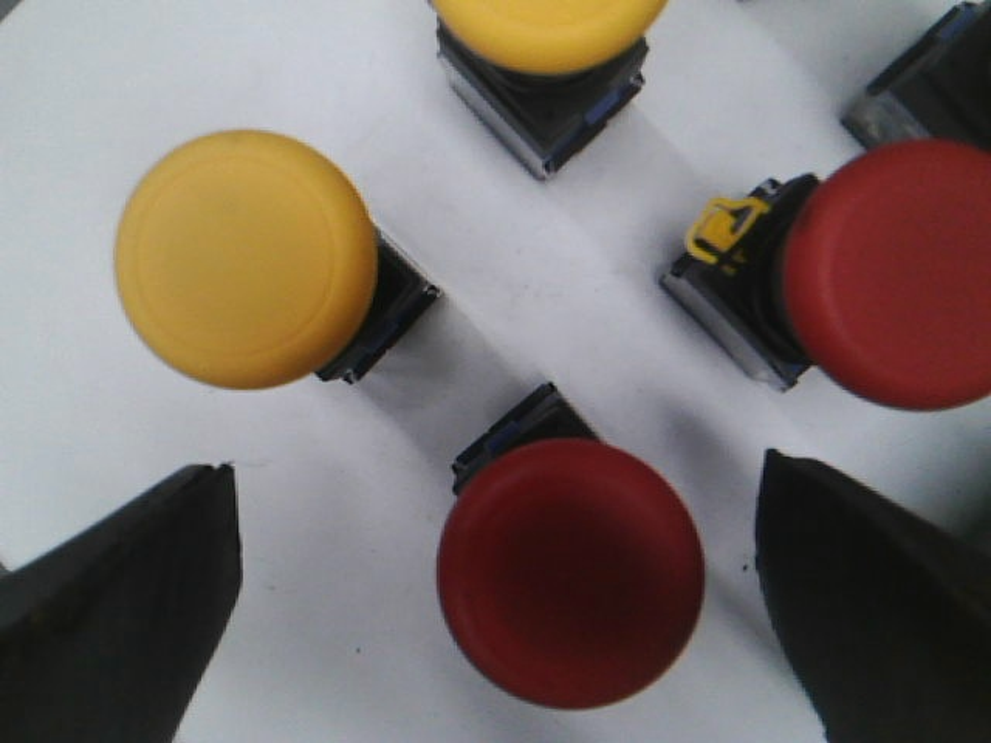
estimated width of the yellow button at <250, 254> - 3.7 cm
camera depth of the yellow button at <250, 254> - 10.9 cm
